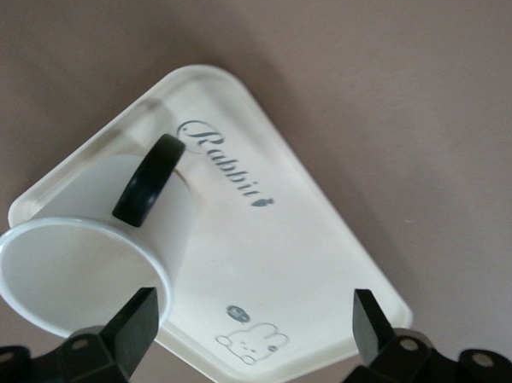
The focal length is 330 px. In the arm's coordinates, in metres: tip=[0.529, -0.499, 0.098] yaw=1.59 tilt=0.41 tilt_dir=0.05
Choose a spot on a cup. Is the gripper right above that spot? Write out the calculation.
Cup: pixel (95, 246)
Going straight down, the gripper lands at: (260, 201)
Gap right in the picture: about -0.114 m
Gap up in the picture: about -0.015 m
Picture right, in the arm's axes = (cos(yaw), sin(yaw)) = (cos(1.59), sin(1.59)) = (-0.019, 1.000)
Picture up, in the arm's axes = (-sin(yaw), cos(yaw)) = (-1.000, -0.019)
Move = gap right * picture right + gap up * picture up = -0.114 * (-0.019, 1.000) + (-0.015) * (-1.000, -0.019) = (0.017, -0.114) m
New position = tip + move = (0.529, -0.499) + (0.017, -0.114) = (0.546, -0.613) m
Distance to move = sqrt(0.017^2 + (-0.114)^2) = 0.115 m
Lined up (within 0.02 m)? 0.115 >= 0.02, so no
